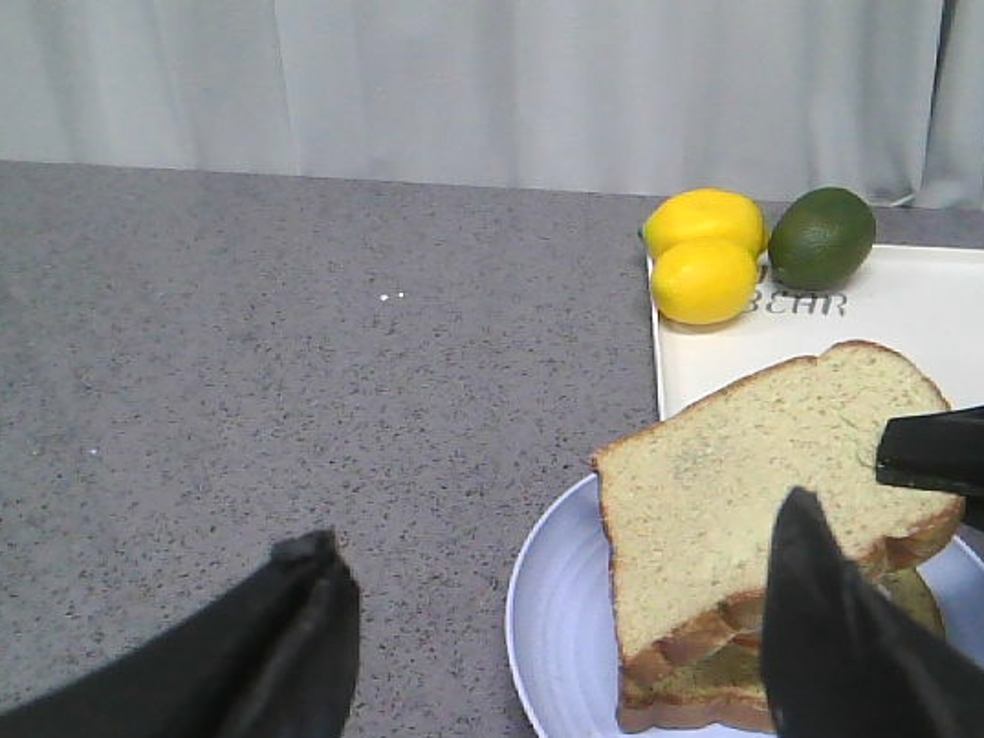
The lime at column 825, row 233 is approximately 7.7 centimeters in width.
